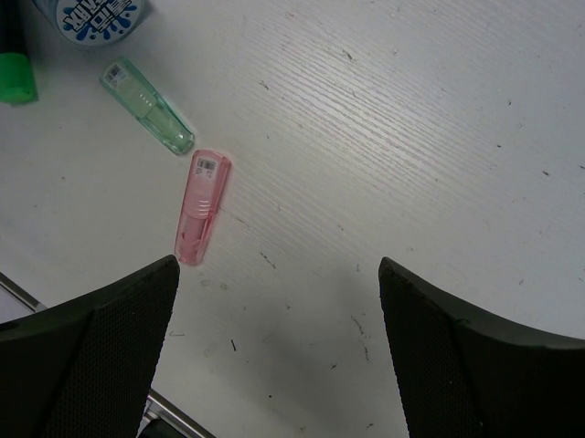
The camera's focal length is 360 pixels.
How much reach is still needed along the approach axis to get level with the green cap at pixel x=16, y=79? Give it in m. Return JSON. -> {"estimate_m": 0.170}
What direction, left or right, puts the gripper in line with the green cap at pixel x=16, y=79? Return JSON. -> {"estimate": "left"}
